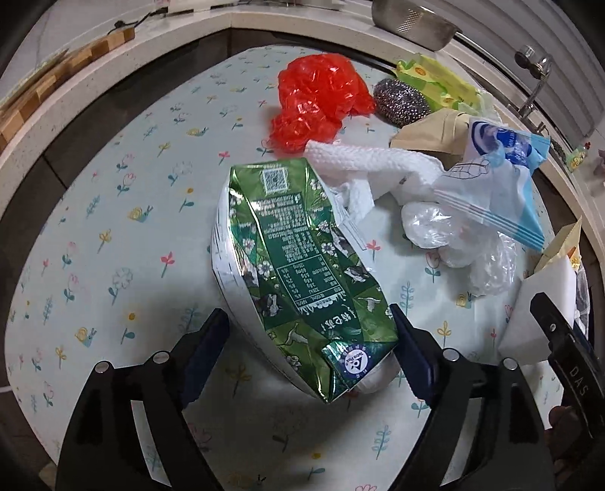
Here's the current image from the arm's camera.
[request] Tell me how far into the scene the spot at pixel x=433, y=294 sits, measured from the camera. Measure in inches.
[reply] 5.7 in.
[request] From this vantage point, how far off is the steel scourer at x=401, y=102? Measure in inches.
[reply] 8.5 in.
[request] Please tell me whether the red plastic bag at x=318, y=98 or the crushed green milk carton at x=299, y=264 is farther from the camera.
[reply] The red plastic bag.
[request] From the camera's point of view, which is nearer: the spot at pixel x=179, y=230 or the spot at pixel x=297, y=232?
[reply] The spot at pixel x=297, y=232.
